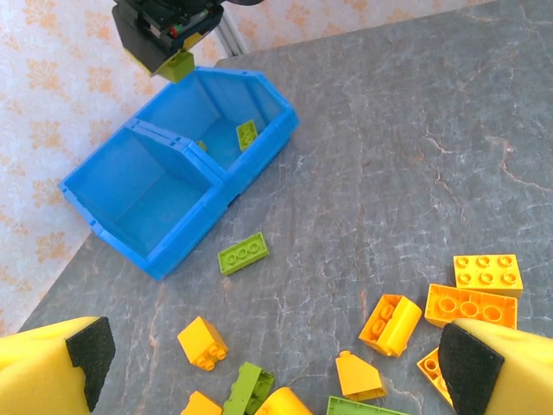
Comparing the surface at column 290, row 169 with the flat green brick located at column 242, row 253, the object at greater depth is the surface at column 290, row 169.
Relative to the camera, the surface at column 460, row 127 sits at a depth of 41.9 cm.
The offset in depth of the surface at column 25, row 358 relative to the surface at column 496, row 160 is -30.5 cm.
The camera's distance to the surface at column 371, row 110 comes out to 50.7 cm.
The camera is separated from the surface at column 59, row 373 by 7.2 cm.
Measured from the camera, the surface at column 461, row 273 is 29.3 cm away.
